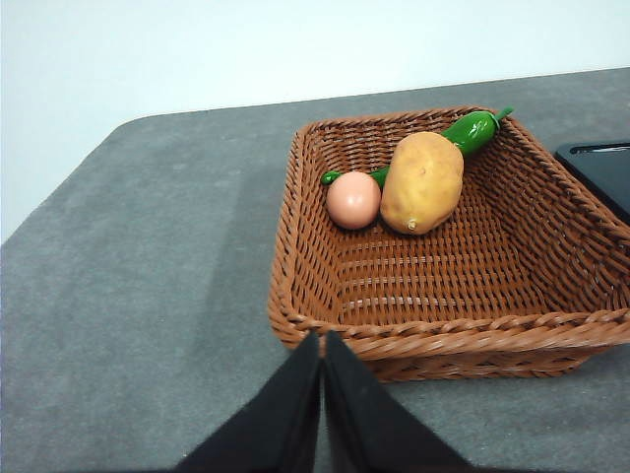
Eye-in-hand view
* **which farther the pink ball or the point at column 483, row 304:** The pink ball.
* **the counter at column 149, row 297 z-depth:** 333 mm.
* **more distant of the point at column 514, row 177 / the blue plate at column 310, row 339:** No blue plate visible.
* **basket in view:** True.
